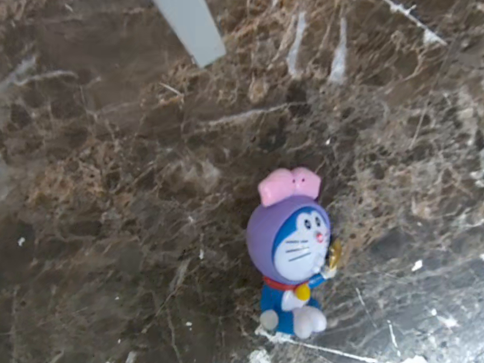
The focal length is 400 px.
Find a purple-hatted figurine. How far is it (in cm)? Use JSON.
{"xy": [288, 226], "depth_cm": 12.2}
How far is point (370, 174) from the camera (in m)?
0.15
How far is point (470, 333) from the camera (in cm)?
14.4
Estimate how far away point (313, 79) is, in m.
0.15
